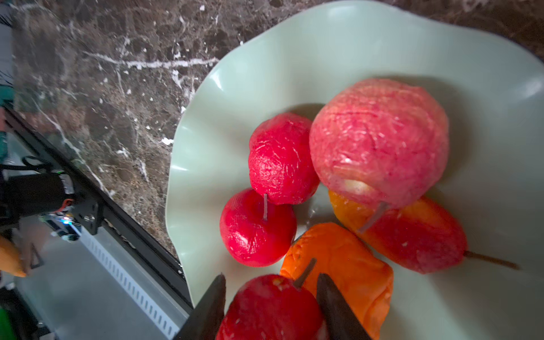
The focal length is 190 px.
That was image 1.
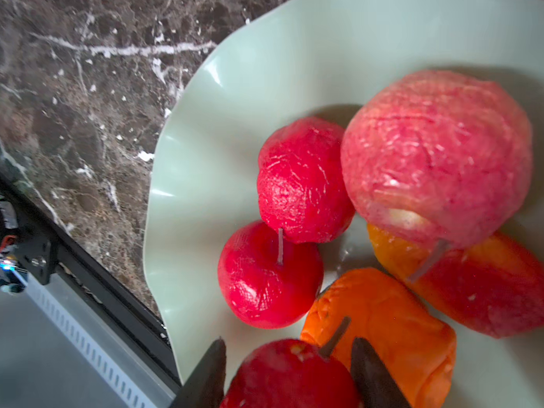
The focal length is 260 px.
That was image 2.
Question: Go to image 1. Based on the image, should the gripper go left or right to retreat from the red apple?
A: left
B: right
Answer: A: left

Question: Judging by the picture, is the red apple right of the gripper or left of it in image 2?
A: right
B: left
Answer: A: right

